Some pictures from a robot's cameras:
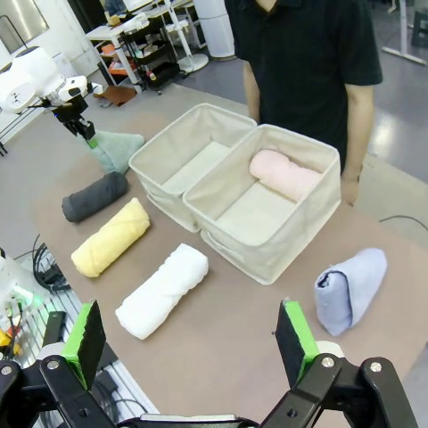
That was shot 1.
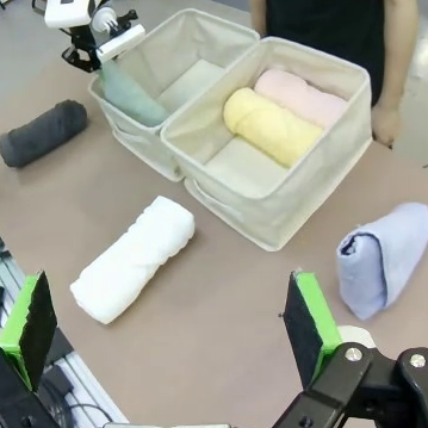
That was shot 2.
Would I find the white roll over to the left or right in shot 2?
Left
